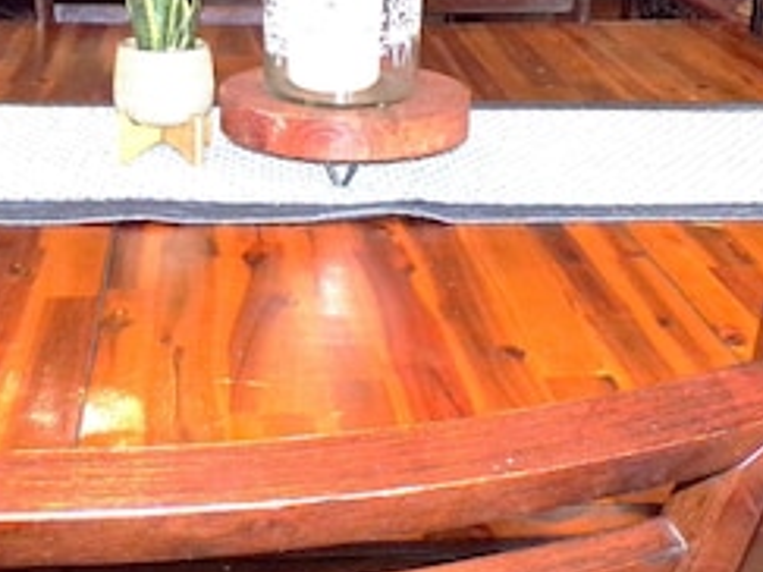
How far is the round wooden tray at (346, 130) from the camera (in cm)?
125.3
